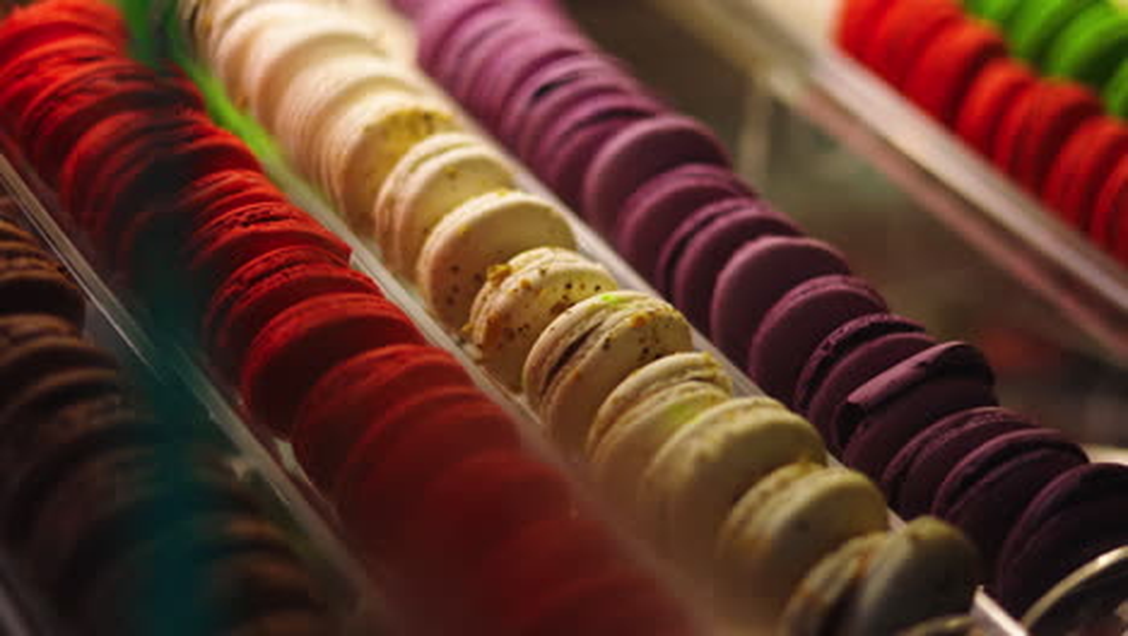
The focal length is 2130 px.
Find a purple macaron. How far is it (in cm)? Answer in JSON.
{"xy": [909, 403], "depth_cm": 54.9}
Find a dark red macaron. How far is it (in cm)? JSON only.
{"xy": [314, 350], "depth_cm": 54.0}
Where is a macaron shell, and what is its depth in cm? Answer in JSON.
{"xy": [719, 470], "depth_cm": 50.6}
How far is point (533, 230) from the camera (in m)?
0.594
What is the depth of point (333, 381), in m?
0.533
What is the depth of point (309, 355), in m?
0.540
